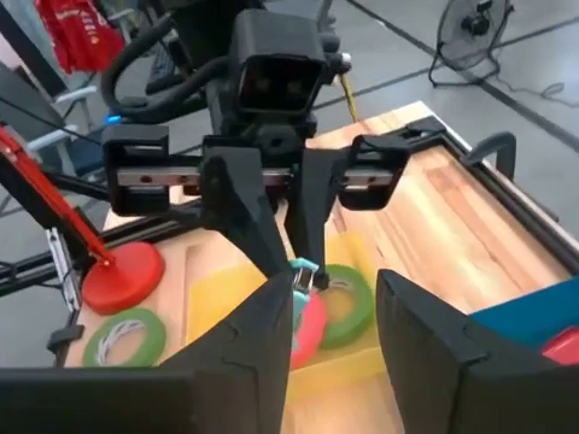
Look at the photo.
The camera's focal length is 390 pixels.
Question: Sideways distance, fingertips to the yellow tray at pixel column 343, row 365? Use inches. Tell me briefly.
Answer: Should be 1.4in to the right.

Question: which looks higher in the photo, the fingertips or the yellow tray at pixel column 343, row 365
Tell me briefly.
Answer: The fingertips are higher in the photo.

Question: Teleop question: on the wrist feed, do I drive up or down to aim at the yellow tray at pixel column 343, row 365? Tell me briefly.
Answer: Nudge it down.

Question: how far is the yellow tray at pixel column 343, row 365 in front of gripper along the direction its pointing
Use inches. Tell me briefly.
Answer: 10.0in from the fingertips.

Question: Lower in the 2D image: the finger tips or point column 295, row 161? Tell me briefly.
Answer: The finger tips are lower in the 2D image.

